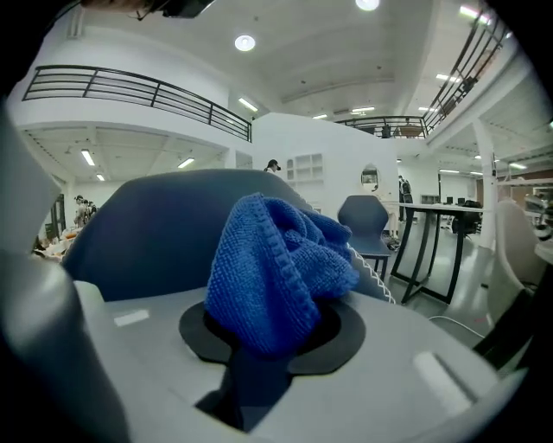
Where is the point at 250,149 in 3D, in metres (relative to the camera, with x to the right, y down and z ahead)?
(-0.810, -2.215, 3.889)

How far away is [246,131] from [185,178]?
485.6 centimetres

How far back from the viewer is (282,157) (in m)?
3.249

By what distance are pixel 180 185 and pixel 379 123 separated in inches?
220.76

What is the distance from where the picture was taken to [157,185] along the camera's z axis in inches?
5.06

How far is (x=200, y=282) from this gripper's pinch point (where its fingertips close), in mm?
75

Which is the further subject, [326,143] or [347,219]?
[326,143]

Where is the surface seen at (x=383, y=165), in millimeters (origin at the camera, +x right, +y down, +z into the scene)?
(2309, -1127, 2232)

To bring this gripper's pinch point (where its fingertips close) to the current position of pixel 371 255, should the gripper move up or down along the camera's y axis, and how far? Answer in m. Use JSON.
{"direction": "down", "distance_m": 0.193}

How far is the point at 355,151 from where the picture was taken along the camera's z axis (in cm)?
244.7

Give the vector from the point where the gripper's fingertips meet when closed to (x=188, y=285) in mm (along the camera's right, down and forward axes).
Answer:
(-83, 16, 7)

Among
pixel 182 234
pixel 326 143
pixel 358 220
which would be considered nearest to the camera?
pixel 182 234

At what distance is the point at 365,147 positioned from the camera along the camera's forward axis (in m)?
2.341

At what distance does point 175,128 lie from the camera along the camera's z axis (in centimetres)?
201.1

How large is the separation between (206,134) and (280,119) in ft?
6.664

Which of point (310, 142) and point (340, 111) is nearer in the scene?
point (310, 142)

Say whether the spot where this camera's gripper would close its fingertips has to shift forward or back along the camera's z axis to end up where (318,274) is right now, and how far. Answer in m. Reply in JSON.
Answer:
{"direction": "back", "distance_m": 0.035}

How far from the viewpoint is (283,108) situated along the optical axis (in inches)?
214.93

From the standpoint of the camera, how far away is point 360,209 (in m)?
1.059

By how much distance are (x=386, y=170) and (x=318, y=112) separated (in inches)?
231.01

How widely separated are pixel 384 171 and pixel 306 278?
3.319 meters

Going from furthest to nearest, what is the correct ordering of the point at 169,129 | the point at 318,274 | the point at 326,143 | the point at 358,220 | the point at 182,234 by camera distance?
the point at 326,143
the point at 169,129
the point at 358,220
the point at 182,234
the point at 318,274

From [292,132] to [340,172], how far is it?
162.2cm

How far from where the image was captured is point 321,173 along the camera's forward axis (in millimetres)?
2791

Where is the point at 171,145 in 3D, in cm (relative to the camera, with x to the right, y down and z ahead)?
(-284.7, -198.8, 276.3)

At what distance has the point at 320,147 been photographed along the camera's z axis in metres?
2.761

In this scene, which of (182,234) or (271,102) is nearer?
(182,234)
